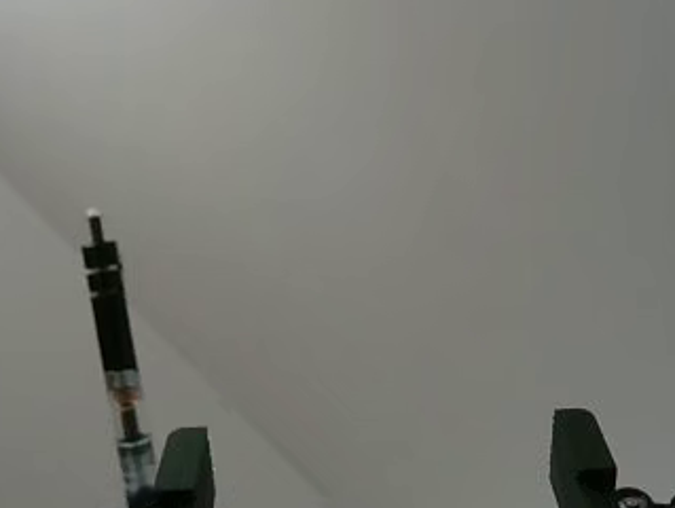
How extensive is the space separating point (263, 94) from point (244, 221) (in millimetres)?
148

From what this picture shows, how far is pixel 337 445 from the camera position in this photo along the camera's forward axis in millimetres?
888

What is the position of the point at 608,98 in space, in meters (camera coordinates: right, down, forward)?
(0.135, -0.078, 0.408)

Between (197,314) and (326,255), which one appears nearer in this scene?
(326,255)

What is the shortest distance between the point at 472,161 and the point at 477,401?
0.252m

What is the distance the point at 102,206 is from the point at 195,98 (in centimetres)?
24.1

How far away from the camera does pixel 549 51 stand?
1.338ft

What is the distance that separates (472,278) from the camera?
56.3 cm

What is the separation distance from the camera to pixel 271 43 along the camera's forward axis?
20.26 inches

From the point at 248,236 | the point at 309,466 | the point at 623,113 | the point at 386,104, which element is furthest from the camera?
the point at 309,466

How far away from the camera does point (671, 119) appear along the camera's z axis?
15.59 inches

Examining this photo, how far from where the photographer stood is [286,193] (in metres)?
0.616

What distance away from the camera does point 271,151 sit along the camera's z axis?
59.1cm

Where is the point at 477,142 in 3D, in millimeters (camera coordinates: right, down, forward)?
(81, -65, 479)

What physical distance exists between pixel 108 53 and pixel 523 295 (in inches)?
13.63

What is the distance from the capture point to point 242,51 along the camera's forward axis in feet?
1.752

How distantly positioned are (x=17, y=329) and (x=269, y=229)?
0.318 meters

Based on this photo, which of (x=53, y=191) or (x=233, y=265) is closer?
(x=233, y=265)

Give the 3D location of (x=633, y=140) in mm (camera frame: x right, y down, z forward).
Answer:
(151, -58, 416)

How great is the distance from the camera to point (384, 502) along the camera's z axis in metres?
0.927

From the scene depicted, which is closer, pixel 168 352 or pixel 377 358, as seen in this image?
pixel 377 358

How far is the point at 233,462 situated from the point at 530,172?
1.808ft

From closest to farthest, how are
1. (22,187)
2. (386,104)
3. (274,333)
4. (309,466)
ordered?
(386,104)
(274,333)
(22,187)
(309,466)
